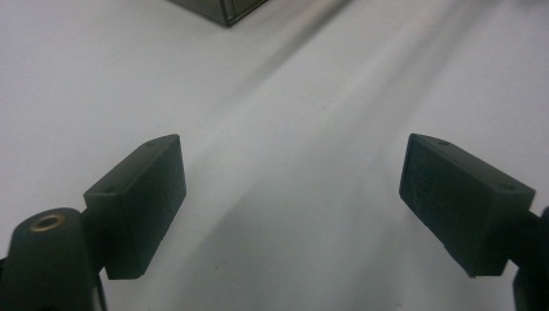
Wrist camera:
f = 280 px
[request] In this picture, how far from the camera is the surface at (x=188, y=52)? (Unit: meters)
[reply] Roughly 0.171 m.
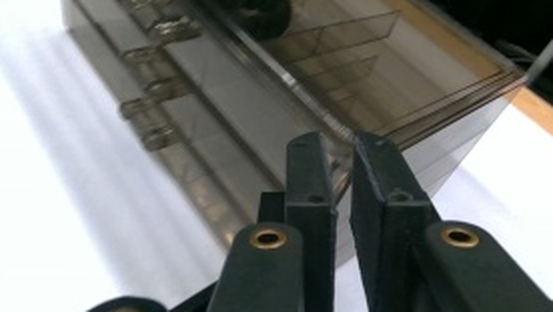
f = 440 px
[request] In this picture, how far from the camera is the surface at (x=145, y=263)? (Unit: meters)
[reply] Roughly 0.203 m.
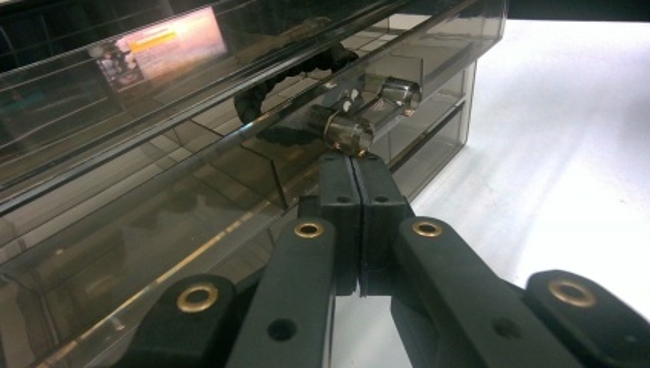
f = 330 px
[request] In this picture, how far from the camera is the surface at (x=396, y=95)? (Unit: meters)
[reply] Roughly 0.129 m.
